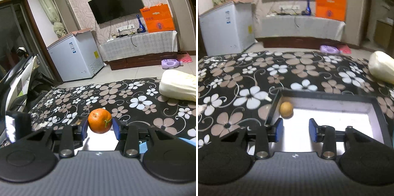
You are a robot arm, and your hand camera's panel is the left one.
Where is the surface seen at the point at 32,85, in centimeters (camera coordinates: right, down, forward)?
(-83.1, -14.9, 124.8)

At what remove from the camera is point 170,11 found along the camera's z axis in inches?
42.56

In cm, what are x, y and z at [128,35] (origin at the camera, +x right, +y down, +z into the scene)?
(49.3, -98.9, 154.8)

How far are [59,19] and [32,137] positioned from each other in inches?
107.27

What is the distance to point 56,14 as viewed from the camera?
1.83m

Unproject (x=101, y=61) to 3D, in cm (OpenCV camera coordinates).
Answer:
(6.3, -73.9, 221.5)

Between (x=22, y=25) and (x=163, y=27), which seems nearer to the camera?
(x=163, y=27)

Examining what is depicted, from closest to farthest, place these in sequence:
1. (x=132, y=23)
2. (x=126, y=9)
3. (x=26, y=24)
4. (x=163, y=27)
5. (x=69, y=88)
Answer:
(x=69, y=88), (x=163, y=27), (x=126, y=9), (x=132, y=23), (x=26, y=24)

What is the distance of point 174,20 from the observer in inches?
45.05

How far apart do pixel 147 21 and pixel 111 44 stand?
26.90 inches

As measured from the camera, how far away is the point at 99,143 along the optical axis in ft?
0.91

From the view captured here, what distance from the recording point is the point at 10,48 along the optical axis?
70.40 inches

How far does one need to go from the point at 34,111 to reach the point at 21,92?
596 mm

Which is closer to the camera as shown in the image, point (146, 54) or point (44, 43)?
point (146, 54)

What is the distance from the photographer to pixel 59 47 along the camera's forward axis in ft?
6.01

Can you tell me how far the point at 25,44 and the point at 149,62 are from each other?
2.35 metres

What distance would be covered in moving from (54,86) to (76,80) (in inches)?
28.82

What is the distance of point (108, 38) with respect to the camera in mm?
1960

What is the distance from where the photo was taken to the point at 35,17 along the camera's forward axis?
5.349ft

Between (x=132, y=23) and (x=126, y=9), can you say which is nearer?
(x=126, y=9)

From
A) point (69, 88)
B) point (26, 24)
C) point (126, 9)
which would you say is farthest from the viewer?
point (26, 24)

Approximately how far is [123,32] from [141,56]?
0.65 meters

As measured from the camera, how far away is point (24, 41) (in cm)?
171.3
